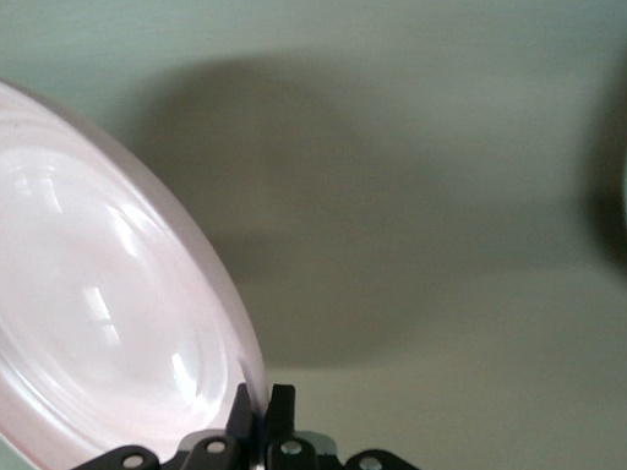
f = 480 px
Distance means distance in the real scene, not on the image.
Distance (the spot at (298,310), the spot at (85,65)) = 18.8 centimetres
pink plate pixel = (58,282)
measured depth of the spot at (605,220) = 25.8 centimetres
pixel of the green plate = not in this picture
